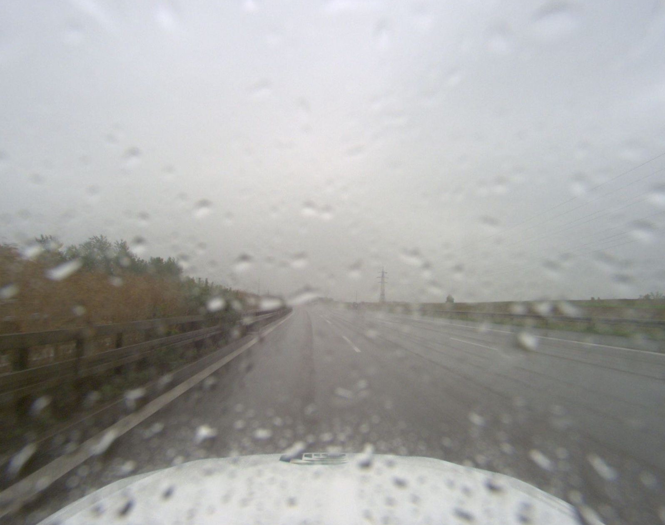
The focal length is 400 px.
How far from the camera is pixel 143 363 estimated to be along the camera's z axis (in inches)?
372

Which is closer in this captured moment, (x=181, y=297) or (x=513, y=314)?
(x=181, y=297)

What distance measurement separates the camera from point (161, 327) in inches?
388

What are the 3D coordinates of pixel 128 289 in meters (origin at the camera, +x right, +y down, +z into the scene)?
(-4.97, 0.67, 9.42)

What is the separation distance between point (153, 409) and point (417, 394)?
4.15 metres

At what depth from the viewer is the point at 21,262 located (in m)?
5.77

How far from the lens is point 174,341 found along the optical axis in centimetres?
986

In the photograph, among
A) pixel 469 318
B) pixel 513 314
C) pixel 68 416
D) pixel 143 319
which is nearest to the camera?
pixel 68 416

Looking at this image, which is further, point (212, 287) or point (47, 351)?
point (212, 287)

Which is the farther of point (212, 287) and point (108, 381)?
point (212, 287)

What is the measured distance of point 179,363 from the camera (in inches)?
341

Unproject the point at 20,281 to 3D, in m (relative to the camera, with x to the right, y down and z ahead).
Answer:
(-4.88, 0.29, 5.98)

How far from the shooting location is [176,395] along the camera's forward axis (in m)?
6.48

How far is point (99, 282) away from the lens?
796 centimetres

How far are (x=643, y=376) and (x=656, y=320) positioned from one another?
11412mm

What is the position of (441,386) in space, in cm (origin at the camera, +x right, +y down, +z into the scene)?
(190, 220, 714)

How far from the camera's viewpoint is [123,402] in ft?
18.3

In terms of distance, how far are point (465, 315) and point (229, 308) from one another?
27.3 m

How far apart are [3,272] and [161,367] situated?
3076 mm

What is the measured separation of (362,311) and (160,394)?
5264 centimetres

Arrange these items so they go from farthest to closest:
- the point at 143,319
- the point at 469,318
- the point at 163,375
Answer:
the point at 469,318 > the point at 143,319 > the point at 163,375

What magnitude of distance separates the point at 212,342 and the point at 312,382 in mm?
6990

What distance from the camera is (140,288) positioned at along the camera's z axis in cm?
1020
